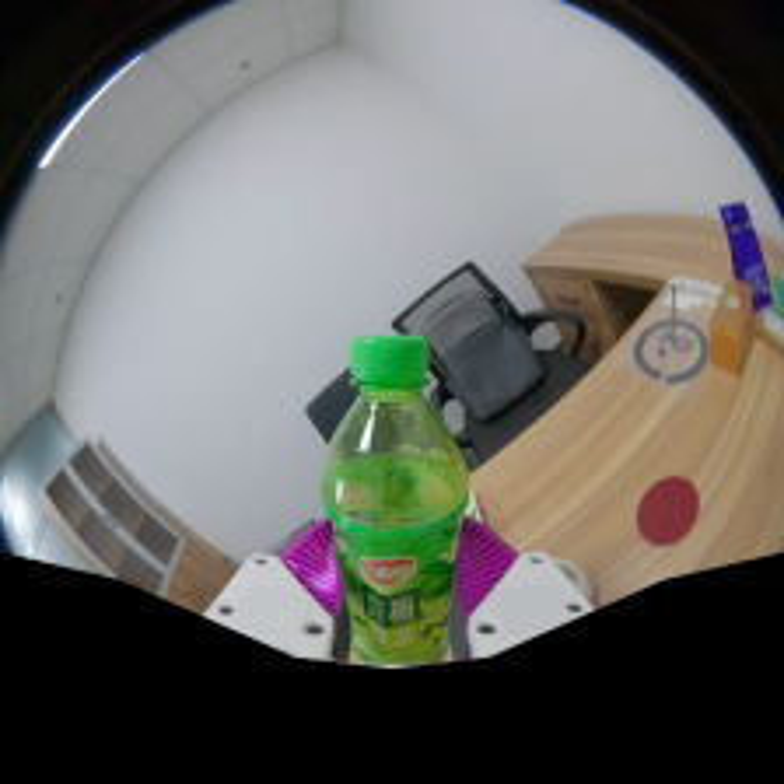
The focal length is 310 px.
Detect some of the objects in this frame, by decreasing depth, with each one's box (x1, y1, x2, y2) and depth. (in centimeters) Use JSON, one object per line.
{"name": "black office chair", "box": [304, 371, 357, 441], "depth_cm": 132.3}
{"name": "black office chair", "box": [392, 262, 588, 462], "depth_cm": 100.4}
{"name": "wooden cabinet", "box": [525, 262, 654, 364], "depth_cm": 77.0}

